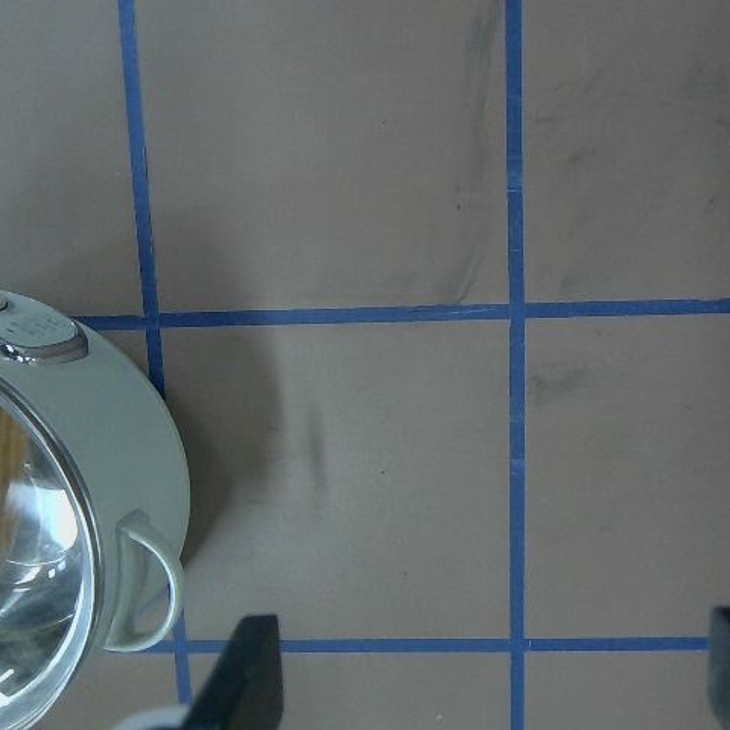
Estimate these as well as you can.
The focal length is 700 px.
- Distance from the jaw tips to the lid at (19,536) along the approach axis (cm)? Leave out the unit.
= 28.2
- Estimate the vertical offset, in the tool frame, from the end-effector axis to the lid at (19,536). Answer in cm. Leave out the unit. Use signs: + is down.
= 7.7
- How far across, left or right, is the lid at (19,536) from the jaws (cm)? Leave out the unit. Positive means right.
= -27.9
